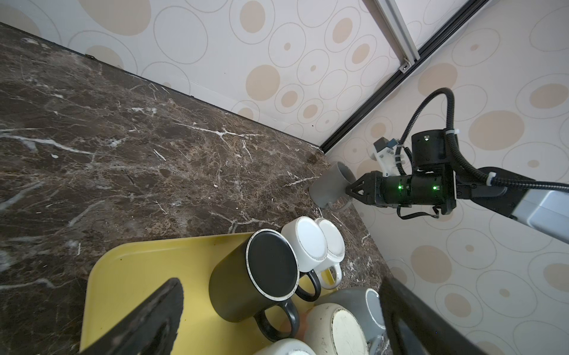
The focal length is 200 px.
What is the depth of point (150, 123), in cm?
36.5
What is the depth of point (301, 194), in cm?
55.3
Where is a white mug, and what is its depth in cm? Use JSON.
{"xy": [335, 239], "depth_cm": 37.5}
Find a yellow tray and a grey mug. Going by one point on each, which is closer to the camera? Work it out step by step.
Yellow tray: pixel (137, 266), depth ≈ 23.0 cm
Grey mug: pixel (327, 190), depth ≈ 54.0 cm
Comparison: 23.0 < 54.0
Closer to the camera: yellow tray
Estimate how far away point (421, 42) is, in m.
0.67
